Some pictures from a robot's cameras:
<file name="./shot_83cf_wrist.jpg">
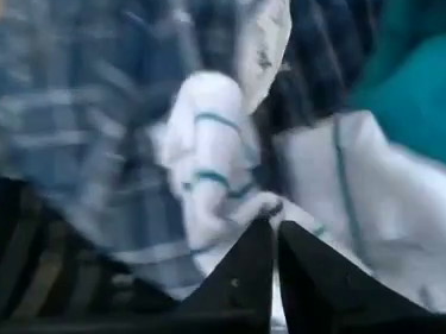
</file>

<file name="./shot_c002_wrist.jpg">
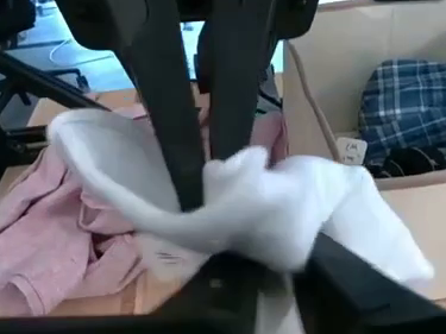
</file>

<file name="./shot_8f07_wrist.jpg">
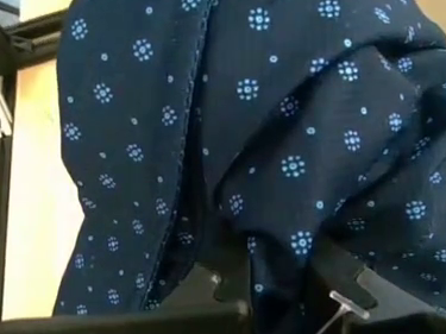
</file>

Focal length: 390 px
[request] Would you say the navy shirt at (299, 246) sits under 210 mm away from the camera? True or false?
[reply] true
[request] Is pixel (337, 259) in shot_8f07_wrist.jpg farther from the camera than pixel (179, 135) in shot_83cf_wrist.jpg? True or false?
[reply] false
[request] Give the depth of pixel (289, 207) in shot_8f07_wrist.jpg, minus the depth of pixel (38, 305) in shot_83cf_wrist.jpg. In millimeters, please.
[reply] -87 mm
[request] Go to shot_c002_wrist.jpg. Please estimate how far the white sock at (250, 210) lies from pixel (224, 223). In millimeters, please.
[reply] 6 mm
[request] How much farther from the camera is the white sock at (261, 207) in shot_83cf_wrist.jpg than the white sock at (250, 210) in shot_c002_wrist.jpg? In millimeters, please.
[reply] 50 mm
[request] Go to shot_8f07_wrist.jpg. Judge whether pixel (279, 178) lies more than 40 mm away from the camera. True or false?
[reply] true
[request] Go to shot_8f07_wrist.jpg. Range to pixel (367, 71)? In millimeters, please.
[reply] 100 mm
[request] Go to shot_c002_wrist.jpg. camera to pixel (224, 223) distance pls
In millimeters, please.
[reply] 80 mm
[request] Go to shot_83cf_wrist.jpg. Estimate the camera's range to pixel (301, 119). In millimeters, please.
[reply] 146 mm
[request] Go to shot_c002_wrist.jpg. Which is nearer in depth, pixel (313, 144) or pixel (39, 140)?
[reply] pixel (313, 144)
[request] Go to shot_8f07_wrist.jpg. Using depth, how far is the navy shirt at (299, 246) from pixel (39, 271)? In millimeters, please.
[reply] 376 mm
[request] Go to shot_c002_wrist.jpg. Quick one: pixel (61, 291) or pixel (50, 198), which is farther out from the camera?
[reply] pixel (50, 198)
